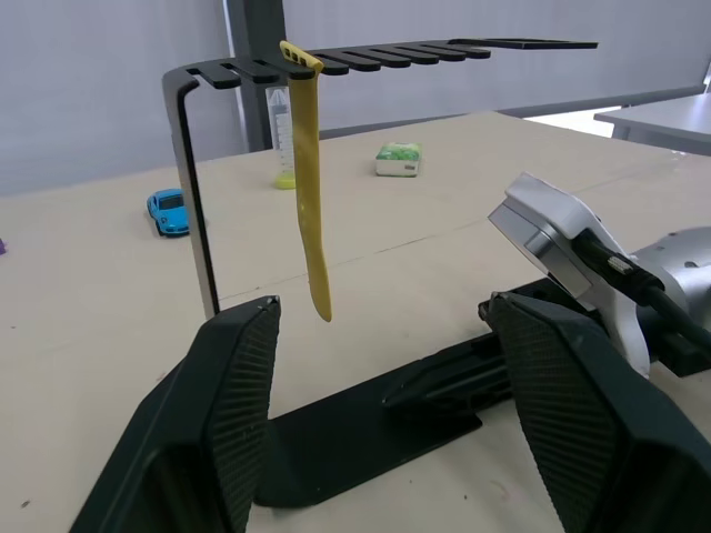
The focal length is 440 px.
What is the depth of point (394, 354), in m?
0.267
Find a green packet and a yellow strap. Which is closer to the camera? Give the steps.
Green packet: pixel (398, 158), depth: about 56.0 cm
Yellow strap: pixel (302, 89), depth: about 12.6 cm
Comparison: 12.6 < 56.0
Answer: yellow strap
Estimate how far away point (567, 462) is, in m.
0.069
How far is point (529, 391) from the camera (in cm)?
8.3
